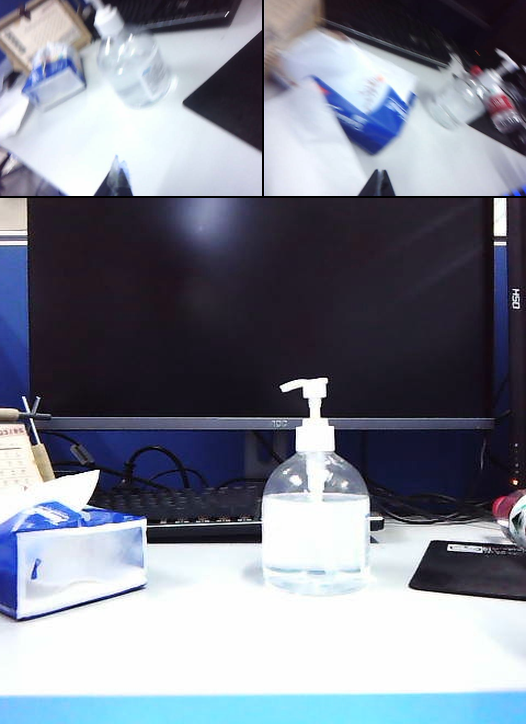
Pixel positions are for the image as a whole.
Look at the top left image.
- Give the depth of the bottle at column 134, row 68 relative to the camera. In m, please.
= 0.228
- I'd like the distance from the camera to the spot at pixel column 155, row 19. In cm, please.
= 38.7
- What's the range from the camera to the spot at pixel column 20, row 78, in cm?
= 56.5
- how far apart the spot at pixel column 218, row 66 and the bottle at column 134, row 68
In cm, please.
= 12.6
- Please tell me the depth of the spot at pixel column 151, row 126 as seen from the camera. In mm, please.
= 244
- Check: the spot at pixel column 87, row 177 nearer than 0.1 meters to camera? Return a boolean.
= False
